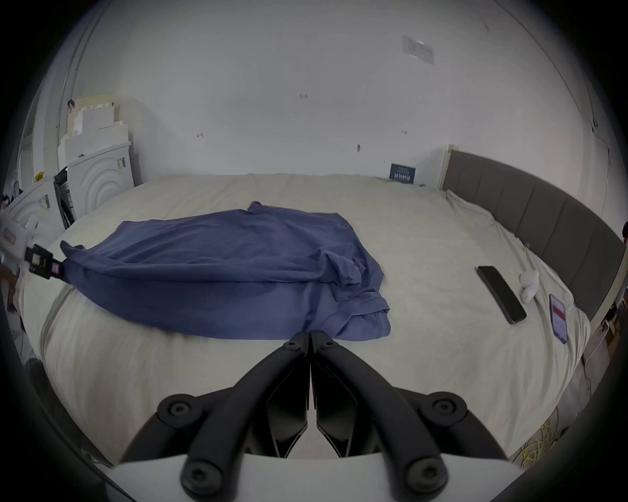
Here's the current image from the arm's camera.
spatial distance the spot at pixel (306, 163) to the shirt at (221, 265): 0.945 meters
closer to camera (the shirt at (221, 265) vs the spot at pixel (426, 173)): the shirt at (221, 265)
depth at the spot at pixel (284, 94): 0.789 meters
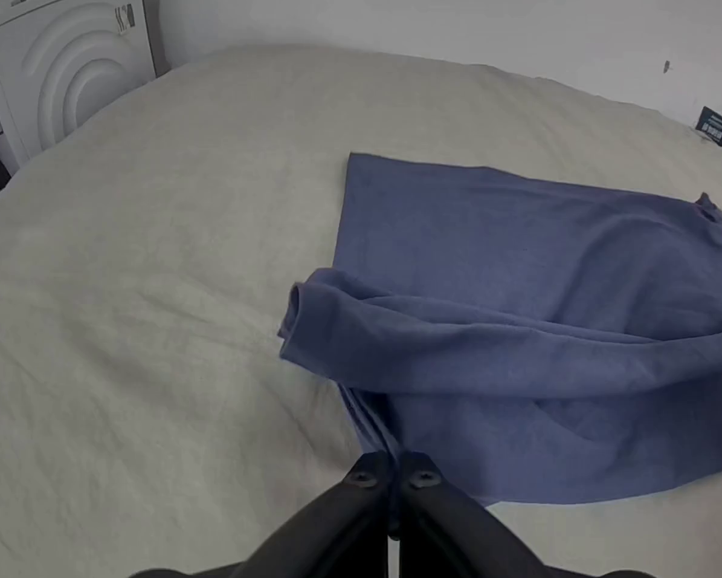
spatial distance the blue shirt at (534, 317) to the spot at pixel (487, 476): 0.107 meters
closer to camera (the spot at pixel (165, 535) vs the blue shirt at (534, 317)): the spot at pixel (165, 535)
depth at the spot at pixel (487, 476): 0.145 meters
